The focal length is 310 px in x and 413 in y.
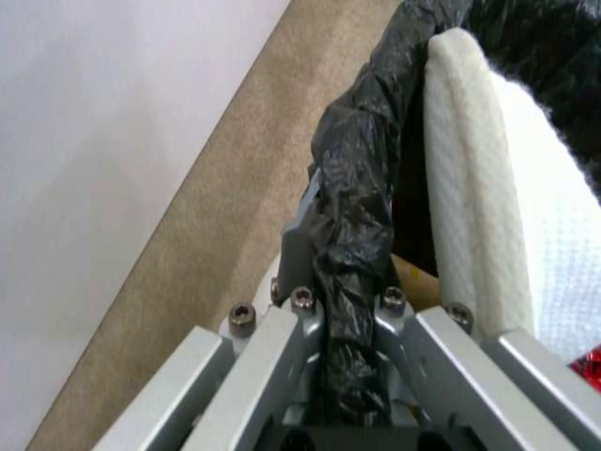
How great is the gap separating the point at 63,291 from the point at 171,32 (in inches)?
9.55

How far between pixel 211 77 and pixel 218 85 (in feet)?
0.15

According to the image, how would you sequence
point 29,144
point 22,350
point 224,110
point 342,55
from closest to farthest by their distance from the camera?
point 29,144 < point 22,350 < point 224,110 < point 342,55

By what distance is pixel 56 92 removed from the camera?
225 millimetres

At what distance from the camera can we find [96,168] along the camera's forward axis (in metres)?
0.30

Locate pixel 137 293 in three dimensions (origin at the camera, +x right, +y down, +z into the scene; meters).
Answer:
(-0.253, 0.080, 0.471)

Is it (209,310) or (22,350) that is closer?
(22,350)

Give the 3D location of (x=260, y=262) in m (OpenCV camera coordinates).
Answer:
(-0.072, 0.050, 0.543)

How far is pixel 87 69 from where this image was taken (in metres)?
0.24

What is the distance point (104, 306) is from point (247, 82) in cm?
45.1

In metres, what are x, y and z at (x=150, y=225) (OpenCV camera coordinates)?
(-0.240, 0.002, 0.486)

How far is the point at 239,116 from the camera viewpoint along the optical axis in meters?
0.66

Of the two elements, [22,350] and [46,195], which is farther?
[22,350]

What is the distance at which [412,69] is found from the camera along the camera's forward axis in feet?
0.49

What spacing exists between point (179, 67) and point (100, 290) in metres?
0.24

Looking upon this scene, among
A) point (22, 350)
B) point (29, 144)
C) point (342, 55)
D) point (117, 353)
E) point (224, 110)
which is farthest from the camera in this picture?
point (342, 55)

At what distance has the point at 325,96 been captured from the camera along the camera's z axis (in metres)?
0.75

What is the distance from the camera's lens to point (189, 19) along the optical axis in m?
0.37

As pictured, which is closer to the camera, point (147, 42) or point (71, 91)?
point (71, 91)

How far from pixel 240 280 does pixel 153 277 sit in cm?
13.7

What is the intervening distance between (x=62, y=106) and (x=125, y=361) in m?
0.30

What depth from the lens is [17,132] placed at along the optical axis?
207 mm

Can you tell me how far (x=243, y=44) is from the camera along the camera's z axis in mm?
591
